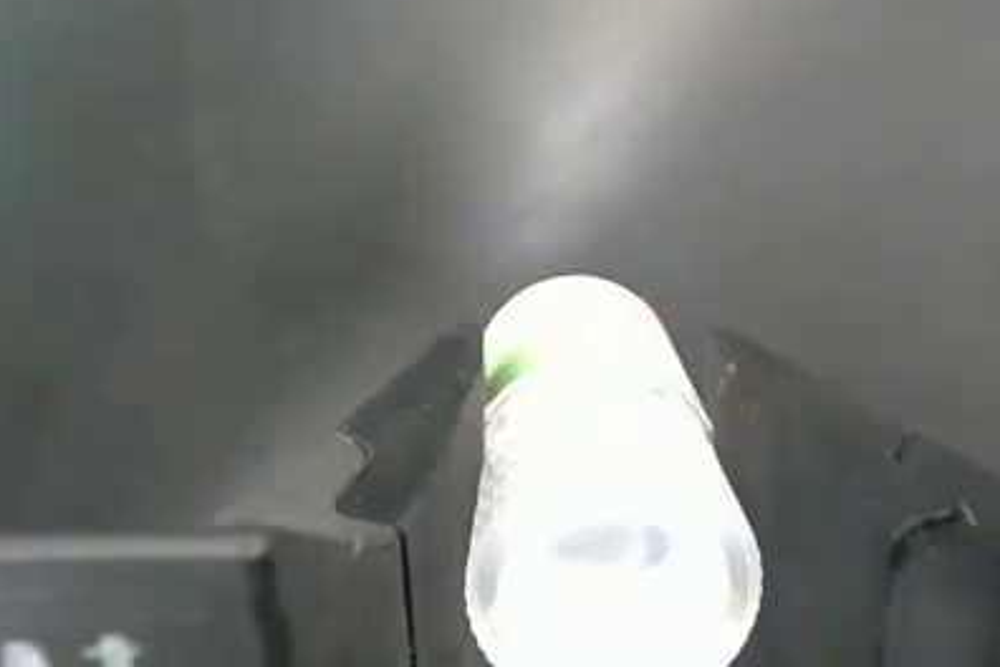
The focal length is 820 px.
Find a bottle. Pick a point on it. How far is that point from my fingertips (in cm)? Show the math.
Where the fingertips would meet: pixel (601, 362), depth: about 11.0 cm
Bottle: pixel (614, 574), depth: about 8.0 cm
Ahead = object depth - fingertip depth = 8.0 - 11.0 = -3.0 cm
Right of the fingertips: about -0.1 cm
Down from the fingertips: about 1.6 cm
Distance = sqrt(ahead^2 + right^2 + down^2) = sqrt((-3.0)^2 + (-0.1)^2 + 1.6^2) = 3.4 cm
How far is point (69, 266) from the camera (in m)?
0.234
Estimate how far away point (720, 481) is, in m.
0.085
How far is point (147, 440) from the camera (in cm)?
23.9
